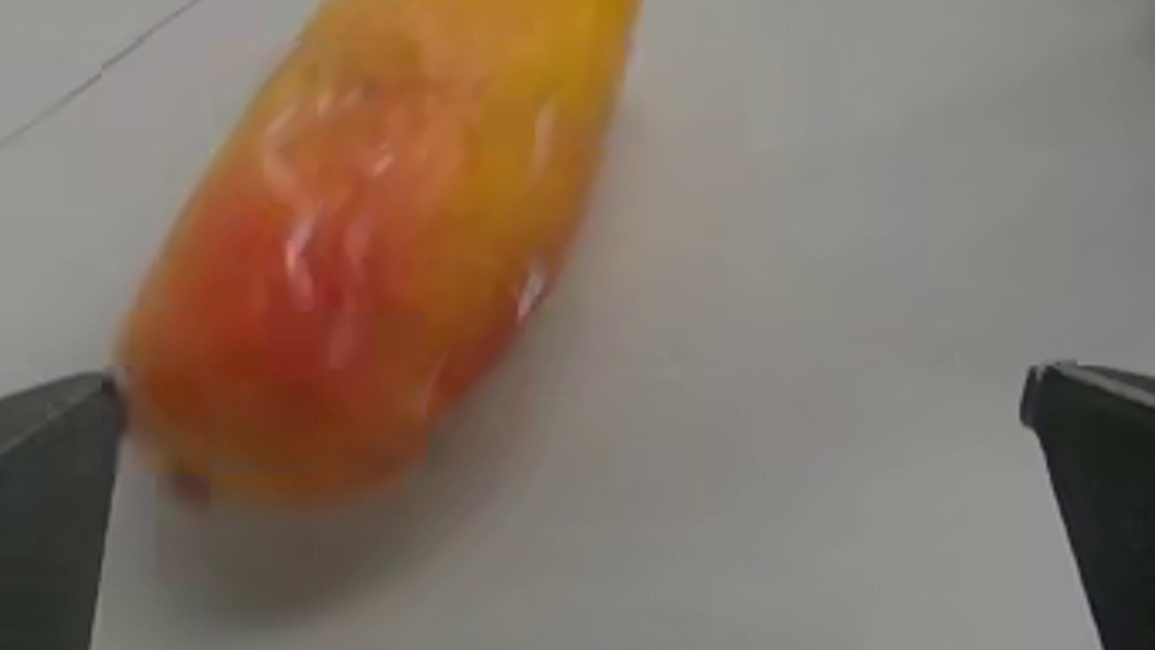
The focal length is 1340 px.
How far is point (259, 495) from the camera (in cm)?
19.4
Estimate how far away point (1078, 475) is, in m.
0.10
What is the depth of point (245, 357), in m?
0.18
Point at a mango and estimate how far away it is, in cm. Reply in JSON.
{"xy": [377, 228], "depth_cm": 18.2}
